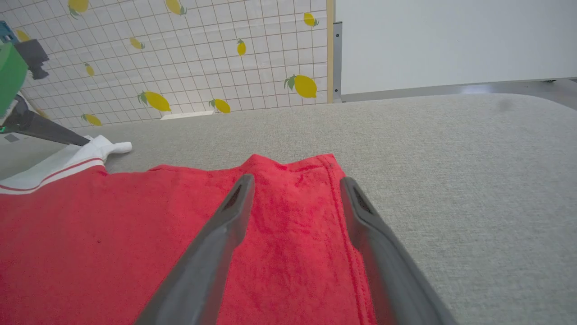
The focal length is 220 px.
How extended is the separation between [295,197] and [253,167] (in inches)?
2.03

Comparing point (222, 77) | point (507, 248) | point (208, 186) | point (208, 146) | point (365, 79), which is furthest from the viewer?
point (365, 79)

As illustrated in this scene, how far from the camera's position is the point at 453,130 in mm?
258

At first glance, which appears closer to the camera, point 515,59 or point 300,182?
point 300,182

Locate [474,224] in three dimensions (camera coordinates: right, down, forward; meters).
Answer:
(0.136, 0.046, 0.162)

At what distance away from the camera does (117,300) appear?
0.146m

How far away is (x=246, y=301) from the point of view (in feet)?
0.450

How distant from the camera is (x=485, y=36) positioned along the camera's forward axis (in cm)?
84.3

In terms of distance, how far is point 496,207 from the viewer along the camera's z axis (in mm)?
170

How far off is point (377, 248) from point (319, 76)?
0.806 metres

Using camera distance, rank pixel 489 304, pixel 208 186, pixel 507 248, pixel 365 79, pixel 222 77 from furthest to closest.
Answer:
pixel 365 79, pixel 222 77, pixel 208 186, pixel 507 248, pixel 489 304

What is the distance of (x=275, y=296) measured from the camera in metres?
0.138

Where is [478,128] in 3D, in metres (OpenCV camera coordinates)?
(0.221, -0.039, 0.256)

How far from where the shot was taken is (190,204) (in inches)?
7.92

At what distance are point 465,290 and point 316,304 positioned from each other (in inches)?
3.57

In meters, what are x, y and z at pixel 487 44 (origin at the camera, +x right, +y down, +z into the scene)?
(0.790, -0.472, 0.861)

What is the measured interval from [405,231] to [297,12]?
72.6cm

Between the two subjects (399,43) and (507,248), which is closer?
(507,248)

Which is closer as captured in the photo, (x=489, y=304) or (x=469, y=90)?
(x=489, y=304)

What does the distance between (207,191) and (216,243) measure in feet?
0.494

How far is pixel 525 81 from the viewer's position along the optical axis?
94.7cm

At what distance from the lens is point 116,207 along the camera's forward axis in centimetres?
21.0

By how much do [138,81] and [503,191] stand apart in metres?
1.050
